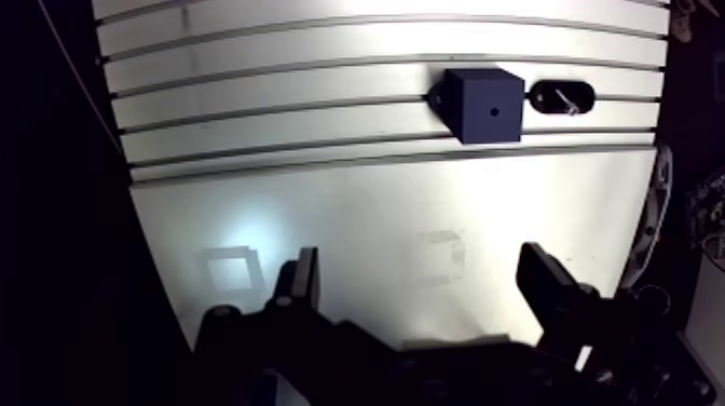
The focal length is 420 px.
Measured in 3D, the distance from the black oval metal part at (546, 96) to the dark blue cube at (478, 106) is 13cm.
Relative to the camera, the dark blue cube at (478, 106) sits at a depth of 43cm.
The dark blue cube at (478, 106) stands 7cm high.
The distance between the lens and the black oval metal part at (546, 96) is 48cm.
